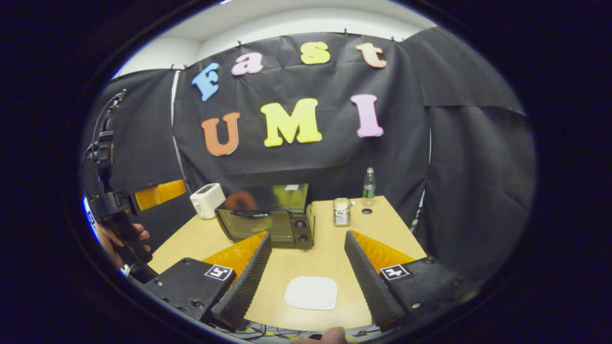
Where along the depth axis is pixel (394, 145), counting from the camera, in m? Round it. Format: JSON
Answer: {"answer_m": 0.84}
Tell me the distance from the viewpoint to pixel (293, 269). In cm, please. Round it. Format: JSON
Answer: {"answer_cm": 41}
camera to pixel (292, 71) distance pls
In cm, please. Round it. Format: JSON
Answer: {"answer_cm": 74}
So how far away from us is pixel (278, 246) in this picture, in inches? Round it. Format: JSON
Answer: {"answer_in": 20}
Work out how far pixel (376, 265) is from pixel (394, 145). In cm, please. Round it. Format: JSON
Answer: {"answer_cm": 95}
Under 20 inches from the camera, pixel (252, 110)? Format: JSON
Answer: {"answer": false}
